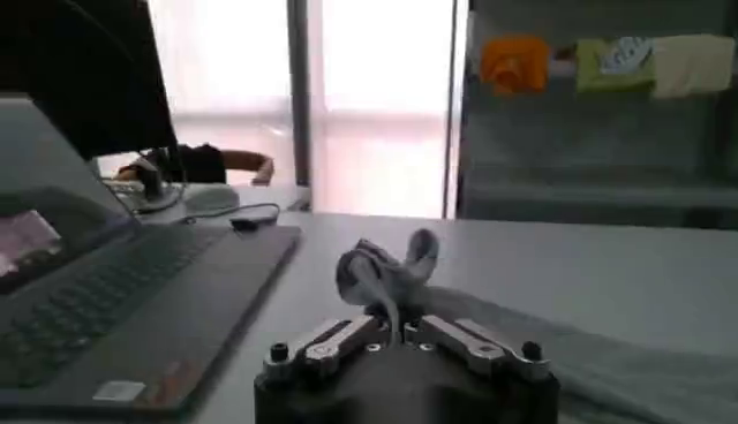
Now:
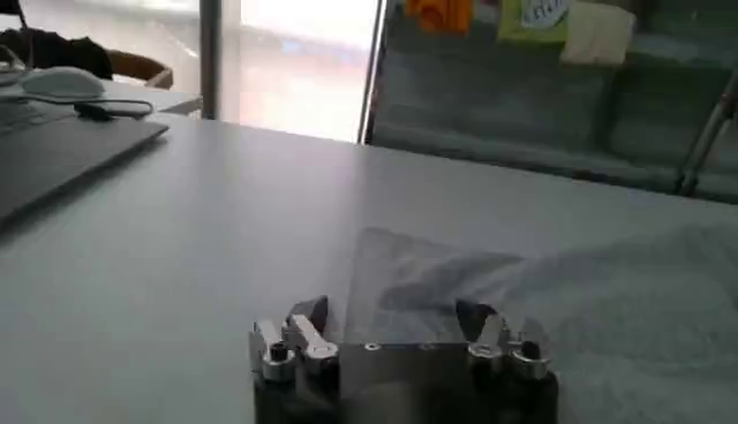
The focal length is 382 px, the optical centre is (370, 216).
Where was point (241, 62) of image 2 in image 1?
[329, 145]
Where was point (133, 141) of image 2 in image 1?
[282, 249]
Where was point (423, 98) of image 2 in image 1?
[505, 153]
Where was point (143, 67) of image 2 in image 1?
[250, 161]
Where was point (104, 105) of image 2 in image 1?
[247, 214]
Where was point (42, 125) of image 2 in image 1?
[214, 243]
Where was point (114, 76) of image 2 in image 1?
[228, 171]
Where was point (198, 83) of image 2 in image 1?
[294, 167]
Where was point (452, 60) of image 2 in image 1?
[530, 113]
